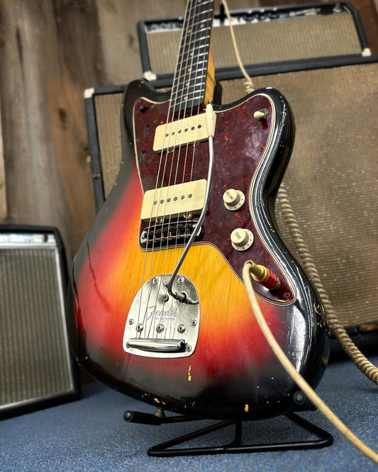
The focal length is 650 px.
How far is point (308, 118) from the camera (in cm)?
130.4
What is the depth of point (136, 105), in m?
1.055
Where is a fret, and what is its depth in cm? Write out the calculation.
Location: (189, 93)
Endpoints: (172, 97), (204, 89)
Size in the image = √((204 − 172)² + (97 − 89)²) = 33 px
Physical size ≈ 5.1 cm
Depth = focal length × physical size ÷ size in the image = 650 × 5.1 ÷ 33 = 100.5 cm
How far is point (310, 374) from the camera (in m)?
0.747
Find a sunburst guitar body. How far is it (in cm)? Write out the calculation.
Location: (210, 282)
Endpoints: (196, 115), (199, 415)
Size in the image = √((199 − 196)² + (415 − 115)²) = 300 px
Physical size ≈ 39.5 cm
Depth = focal length × physical size ÷ size in the image = 650 × 39.5 ÷ 300 = 85.6 cm
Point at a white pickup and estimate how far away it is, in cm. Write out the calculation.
Location: (174, 200)
Endpoints: (142, 210), (205, 191)
Size in the image = √((205 − 142)² + (210 − 191)²) = 66 px
Physical size ≈ 9.2 cm
Depth = focal length × physical size ÷ size in the image = 650 × 9.2 ÷ 66 = 90.6 cm
